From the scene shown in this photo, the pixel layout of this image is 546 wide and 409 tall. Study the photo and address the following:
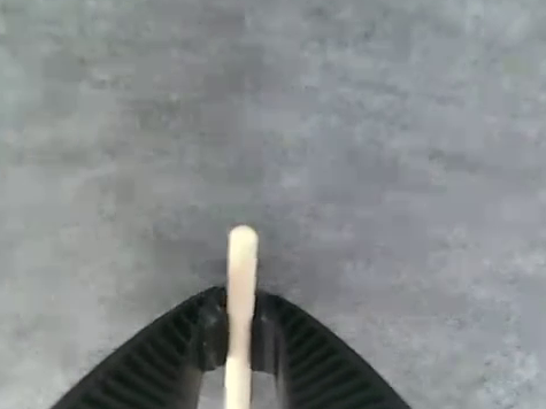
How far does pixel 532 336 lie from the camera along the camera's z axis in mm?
124

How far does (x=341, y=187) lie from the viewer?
0.114 metres

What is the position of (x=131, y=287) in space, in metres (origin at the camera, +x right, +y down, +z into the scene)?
(-0.034, 0.020, 0.124)

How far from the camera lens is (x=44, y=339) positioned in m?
0.130

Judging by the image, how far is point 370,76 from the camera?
10.6cm

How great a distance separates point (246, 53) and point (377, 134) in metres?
0.032

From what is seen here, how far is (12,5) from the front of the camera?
105 mm

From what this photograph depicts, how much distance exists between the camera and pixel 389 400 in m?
0.090

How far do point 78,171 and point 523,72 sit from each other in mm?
96

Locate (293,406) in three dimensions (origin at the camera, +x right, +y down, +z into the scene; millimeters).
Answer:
(4, 36, 91)

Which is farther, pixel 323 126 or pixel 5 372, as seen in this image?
pixel 5 372

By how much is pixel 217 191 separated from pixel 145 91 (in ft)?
0.085

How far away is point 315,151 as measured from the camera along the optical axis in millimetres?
112

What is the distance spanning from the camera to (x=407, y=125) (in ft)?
0.358

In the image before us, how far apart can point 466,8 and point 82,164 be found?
0.280 feet

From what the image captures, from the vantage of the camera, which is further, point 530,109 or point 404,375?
point 404,375

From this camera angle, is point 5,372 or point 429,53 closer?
point 429,53

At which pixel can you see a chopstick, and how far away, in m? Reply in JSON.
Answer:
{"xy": [239, 262], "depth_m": 0.119}
